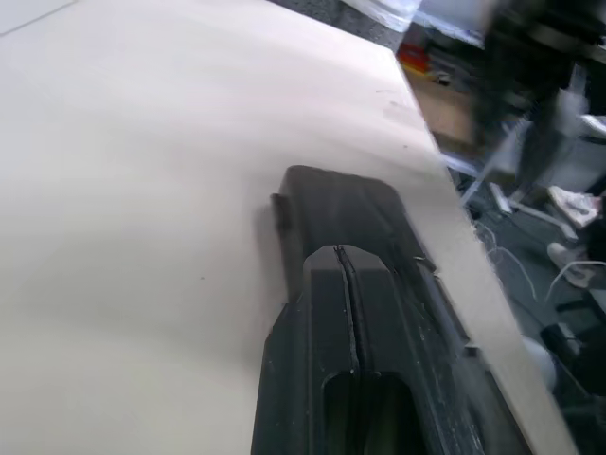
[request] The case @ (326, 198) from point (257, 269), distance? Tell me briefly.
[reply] Around 5.5 centimeters.
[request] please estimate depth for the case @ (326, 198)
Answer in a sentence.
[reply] It's 20.9 centimeters away.
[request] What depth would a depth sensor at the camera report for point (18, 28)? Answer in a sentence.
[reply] The depth is 27.4 centimeters.
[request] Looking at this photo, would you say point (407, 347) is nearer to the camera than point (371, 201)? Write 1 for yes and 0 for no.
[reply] 1
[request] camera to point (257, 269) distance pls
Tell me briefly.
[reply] 19.6 centimeters, roughly.
